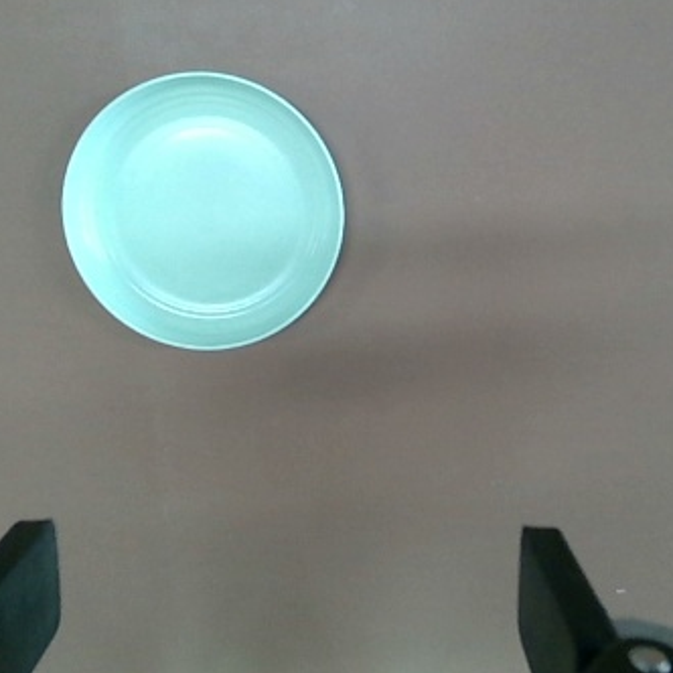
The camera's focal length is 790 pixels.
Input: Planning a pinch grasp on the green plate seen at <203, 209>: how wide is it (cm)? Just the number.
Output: 20.0
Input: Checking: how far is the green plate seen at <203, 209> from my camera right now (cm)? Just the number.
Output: 57.3
